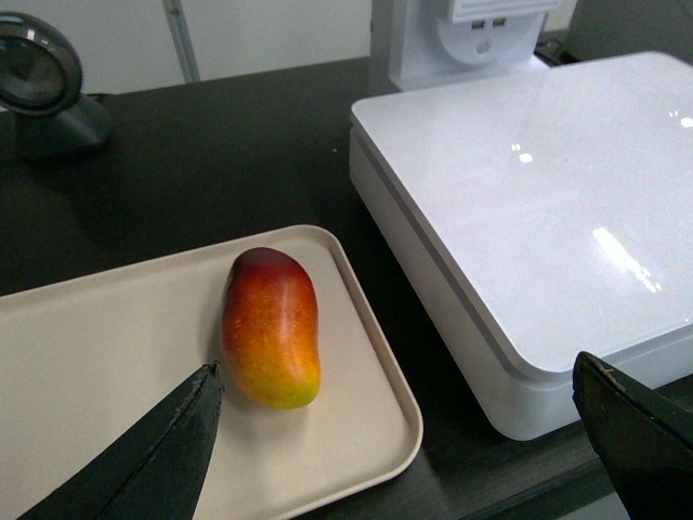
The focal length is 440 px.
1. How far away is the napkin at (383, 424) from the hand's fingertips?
I can't tell, because I don't see any napkin.
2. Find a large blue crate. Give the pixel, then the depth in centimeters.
I'd need a view that shows the large blue crate, and this one doesn't.
